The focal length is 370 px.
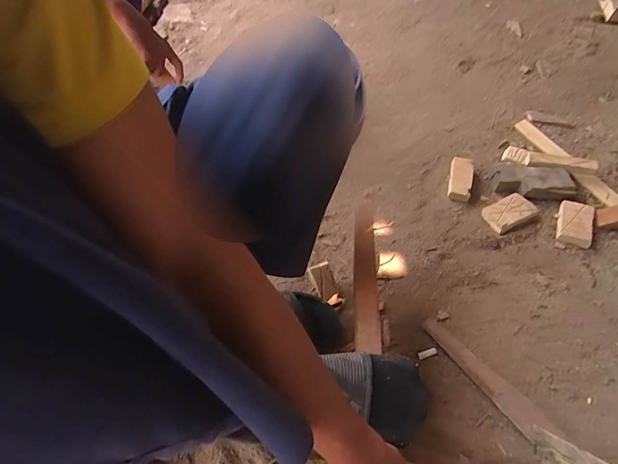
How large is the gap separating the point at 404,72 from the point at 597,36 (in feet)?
1.795

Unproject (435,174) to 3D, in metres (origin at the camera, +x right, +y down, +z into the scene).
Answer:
(0.280, -0.127, 0.818)

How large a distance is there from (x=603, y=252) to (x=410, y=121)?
49.7cm

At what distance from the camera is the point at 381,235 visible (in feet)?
2.433

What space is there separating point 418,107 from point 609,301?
1.952 ft

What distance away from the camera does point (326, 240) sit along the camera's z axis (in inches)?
29.00

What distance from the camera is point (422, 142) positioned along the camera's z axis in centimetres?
89.5

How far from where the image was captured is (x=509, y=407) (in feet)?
1.763

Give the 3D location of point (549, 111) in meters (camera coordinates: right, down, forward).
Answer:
(0.595, -0.297, 0.911)

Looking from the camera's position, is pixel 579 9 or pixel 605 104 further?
pixel 579 9

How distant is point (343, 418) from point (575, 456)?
1.337 ft

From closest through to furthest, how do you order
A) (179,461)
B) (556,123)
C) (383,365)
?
1. (383,365)
2. (179,461)
3. (556,123)

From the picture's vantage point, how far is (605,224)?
699mm

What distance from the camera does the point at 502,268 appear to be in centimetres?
68.2

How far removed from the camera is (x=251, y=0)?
133.4cm

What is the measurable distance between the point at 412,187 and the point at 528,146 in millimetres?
306

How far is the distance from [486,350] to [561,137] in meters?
0.582

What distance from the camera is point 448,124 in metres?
0.903

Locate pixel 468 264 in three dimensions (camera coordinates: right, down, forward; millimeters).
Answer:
(296, 60, 685)

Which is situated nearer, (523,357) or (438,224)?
(523,357)

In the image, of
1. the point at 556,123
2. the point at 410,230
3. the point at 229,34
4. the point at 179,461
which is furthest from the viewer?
the point at 229,34

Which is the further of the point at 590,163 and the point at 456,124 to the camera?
the point at 456,124

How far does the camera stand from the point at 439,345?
1.966ft
